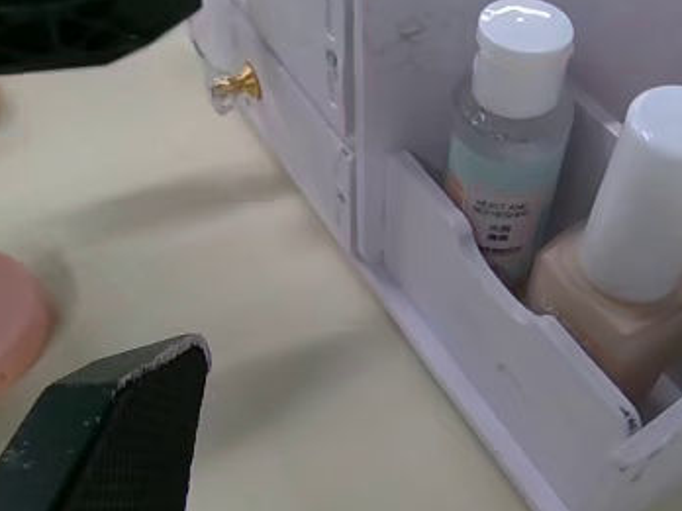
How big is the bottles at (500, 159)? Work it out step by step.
Actual size ≈ 6.6 cm
Endpoints: (479, 247), (540, 2)
Apparent size = sqrt((540 - 479)^2 + (247 - 2)^2) = 252 px
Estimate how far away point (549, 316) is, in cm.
18.5
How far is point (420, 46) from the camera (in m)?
0.196
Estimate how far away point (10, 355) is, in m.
0.235
